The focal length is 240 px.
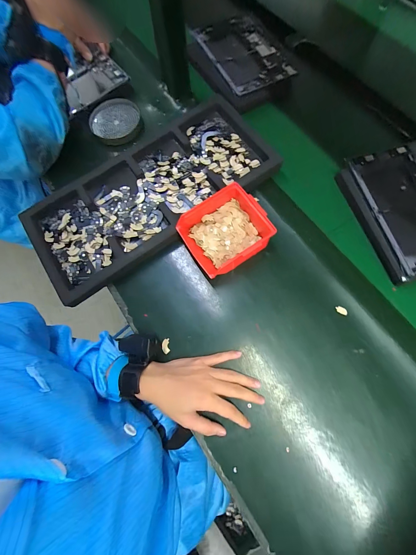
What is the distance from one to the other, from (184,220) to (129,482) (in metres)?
0.368

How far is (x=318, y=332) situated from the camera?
411 mm

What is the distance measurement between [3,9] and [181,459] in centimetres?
96.8

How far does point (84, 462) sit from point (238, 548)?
0.847 m

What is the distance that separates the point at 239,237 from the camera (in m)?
0.439

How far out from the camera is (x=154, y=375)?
36.0cm

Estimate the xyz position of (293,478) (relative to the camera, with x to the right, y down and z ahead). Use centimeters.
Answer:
(12.7, 29.8, 34.9)

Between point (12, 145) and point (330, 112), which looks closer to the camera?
point (12, 145)

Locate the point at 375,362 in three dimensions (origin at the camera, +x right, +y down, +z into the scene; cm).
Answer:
(26.8, 13.6, 37.9)

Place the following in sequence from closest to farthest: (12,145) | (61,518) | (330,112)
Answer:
(61,518), (12,145), (330,112)

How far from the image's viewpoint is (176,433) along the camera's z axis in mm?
444

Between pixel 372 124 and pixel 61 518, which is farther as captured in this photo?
pixel 372 124

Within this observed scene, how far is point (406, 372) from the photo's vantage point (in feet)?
1.214

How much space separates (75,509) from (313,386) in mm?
345

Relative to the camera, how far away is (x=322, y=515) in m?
0.334

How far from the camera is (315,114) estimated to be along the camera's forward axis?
2.483 feet

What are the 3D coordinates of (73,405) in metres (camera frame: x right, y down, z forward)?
(-0.150, 0.143, 0.263)

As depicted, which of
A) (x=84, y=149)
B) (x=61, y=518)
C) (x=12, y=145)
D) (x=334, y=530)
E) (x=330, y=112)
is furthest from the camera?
(x=330, y=112)

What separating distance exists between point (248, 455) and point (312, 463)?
3.71 inches

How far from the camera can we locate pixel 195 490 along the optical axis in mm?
420

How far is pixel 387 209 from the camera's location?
0.435 m

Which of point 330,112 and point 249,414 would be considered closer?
point 249,414

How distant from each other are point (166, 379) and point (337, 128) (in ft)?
3.066
